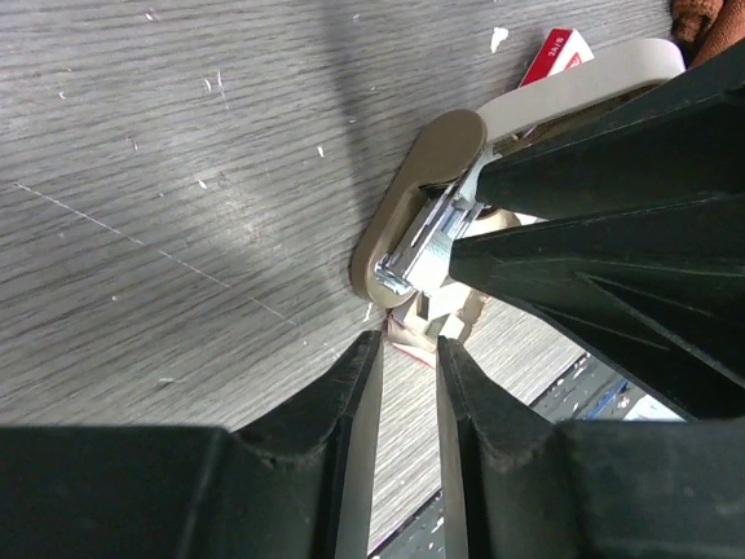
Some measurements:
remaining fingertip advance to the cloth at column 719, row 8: 188 millimetres
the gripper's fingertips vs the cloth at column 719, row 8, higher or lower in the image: Lower
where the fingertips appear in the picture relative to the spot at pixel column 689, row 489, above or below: Above
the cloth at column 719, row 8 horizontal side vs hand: Right
